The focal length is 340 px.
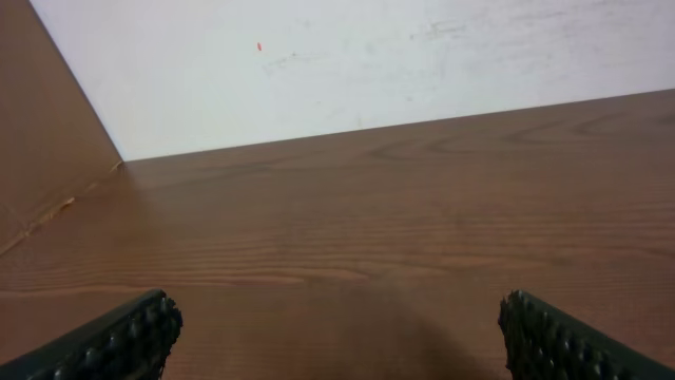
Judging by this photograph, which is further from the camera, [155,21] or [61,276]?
[155,21]

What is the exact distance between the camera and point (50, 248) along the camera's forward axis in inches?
18.29

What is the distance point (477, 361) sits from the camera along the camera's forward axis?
237 millimetres

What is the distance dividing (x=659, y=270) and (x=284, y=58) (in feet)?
1.75

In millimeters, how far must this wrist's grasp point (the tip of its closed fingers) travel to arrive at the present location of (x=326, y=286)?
232

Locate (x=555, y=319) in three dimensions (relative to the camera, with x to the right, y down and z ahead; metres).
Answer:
(0.048, 0.029, 0.075)

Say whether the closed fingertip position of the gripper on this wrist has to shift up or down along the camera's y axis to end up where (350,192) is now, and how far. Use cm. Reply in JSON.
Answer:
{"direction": "up", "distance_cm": 3.0}

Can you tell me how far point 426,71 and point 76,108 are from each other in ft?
1.96

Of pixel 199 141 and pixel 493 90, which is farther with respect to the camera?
pixel 199 141

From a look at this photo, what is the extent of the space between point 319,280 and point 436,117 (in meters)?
0.39

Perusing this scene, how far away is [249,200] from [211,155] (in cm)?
21.1

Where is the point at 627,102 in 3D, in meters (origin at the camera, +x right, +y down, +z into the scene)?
(0.442, -0.134, 0.522)

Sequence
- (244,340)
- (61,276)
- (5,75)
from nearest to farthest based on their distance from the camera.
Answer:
(244,340), (61,276), (5,75)

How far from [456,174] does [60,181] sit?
61.5 centimetres

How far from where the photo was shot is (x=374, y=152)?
21.05 inches

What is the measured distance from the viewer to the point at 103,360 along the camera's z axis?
7.0 cm

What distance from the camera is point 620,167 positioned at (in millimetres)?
392

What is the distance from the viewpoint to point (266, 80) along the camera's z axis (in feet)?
1.92

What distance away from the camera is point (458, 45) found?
0.54m

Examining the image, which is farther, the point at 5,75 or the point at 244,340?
the point at 5,75

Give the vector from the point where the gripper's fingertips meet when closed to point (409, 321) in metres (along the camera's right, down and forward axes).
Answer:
(0.057, 0.072, 0.179)

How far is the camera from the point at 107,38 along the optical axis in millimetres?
564

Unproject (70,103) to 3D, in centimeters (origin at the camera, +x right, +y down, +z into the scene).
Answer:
(-45.5, -14.4, 57.1)

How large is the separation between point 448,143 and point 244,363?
0.40m

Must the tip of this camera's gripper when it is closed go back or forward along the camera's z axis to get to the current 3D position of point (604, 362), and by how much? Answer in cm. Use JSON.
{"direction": "back", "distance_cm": 3.4}

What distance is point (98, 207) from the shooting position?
545mm

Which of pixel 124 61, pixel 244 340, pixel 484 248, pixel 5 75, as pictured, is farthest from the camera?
pixel 124 61
